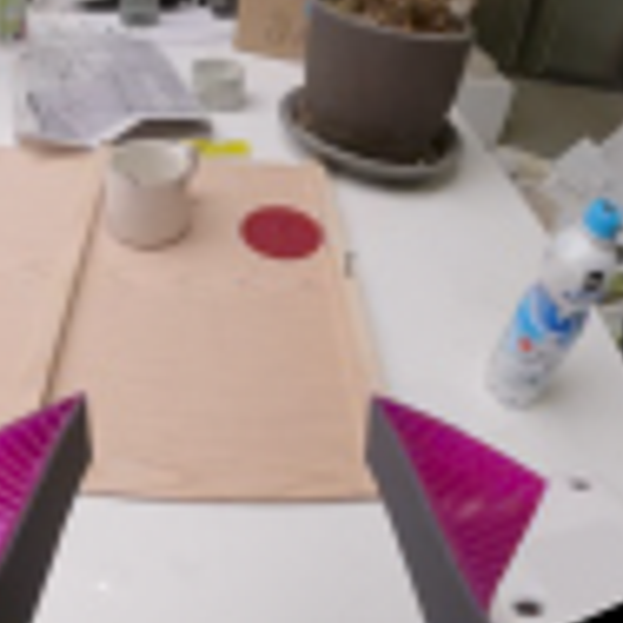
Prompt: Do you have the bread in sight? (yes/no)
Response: No

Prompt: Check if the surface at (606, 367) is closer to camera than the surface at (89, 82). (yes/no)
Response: Yes

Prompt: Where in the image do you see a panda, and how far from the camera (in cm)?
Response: I can't answer that: there isn't a panda in the photo.

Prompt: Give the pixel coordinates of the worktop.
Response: (222, 593)

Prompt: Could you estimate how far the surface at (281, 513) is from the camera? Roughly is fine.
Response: From where the picture was taken, the surface at (281, 513) is about 41 cm away.

